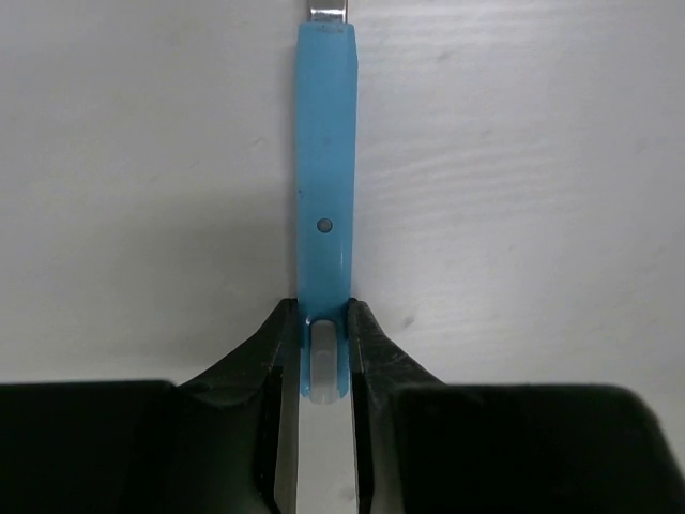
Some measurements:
Query: Tell me how far into the scene the point at (485,25) sits, measured from the camera.
[A] 13.0 cm [B] 9.1 cm [C] 6.4 cm
Result: A
Query: Tell me how far into the scene the point at (125,88) sits, measured from the camera.
[A] 12.9 cm [B] 8.2 cm
Result: A
Query: Tell me how far into the scene the point at (371,322) sits, measured from the camera.
[A] 17.5 cm [B] 11.8 cm
Result: B
Query: Tell me how far into the scene the point at (422,274) sits, measured from the camera.
[A] 7.4 cm [B] 15.2 cm
Result: B
Query: Tell me how far into the scene the point at (422,79) sits, measured from the camera.
[A] 13.3 cm [B] 7.5 cm
Result: A
Query: Tell me how far into the scene the point at (544,34) sits, measured from the camera.
[A] 6.5 cm [B] 3.2 cm [C] 13.1 cm
Result: C
Query: How far does the point at (125,88) sit from the point at (485,25)?
[A] 20.2 cm [B] 11.4 cm
Result: B
Query: I'd like to know the distance between the point at (560,26) and the point at (422,274).
[A] 15.0 cm [B] 3.3 cm [C] 9.1 cm [D] 5.5 cm
Result: C
